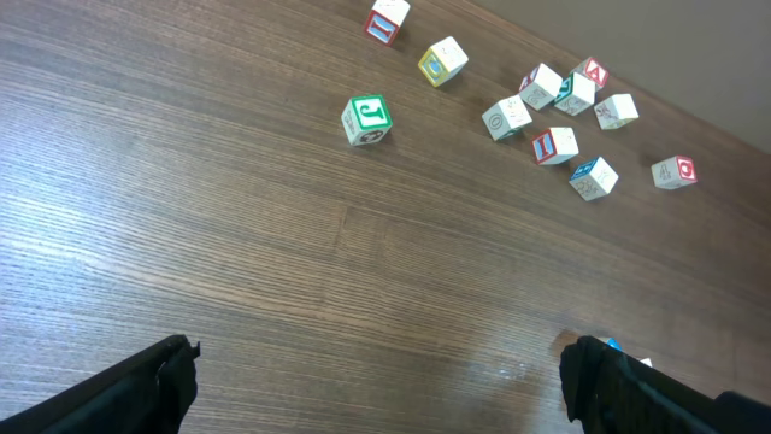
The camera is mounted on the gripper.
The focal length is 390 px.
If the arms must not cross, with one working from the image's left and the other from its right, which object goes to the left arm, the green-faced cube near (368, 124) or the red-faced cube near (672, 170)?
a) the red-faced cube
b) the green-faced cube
b
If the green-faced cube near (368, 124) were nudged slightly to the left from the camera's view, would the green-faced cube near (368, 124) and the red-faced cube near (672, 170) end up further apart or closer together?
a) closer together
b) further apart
b
